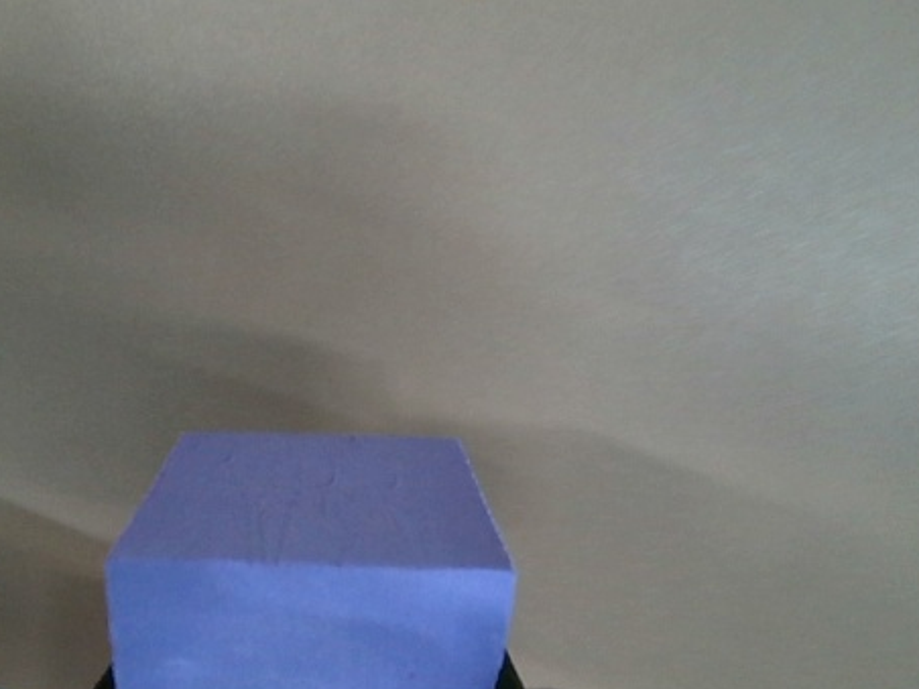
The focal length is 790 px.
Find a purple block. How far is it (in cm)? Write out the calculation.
Location: (312, 588)
Edge pixels: (112, 638), (505, 638)
Apparent size = 505 - 112 = 393 px
Real size ≈ 5.7 cm
Depth = focal length * real size / apparent size = 790 * 5.7 / 393 = 11.5 cm
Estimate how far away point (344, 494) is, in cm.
13.6
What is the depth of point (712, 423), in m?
0.227
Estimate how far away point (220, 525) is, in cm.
12.1
